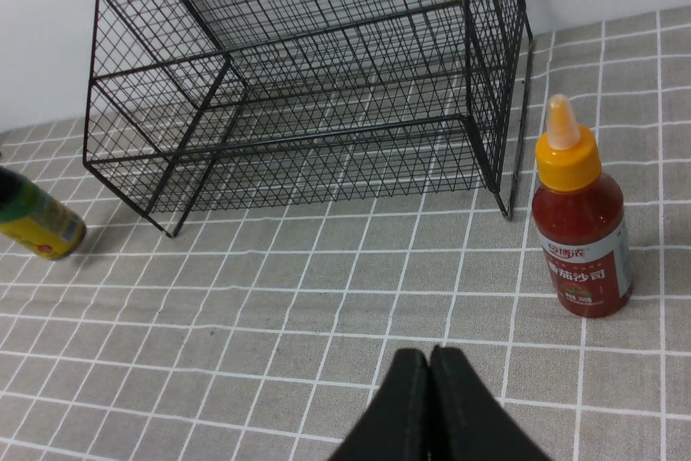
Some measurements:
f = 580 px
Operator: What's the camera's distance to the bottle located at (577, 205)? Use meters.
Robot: I'd say 0.318 meters.
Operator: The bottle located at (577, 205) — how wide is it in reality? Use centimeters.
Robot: It's about 5.1 centimeters across.
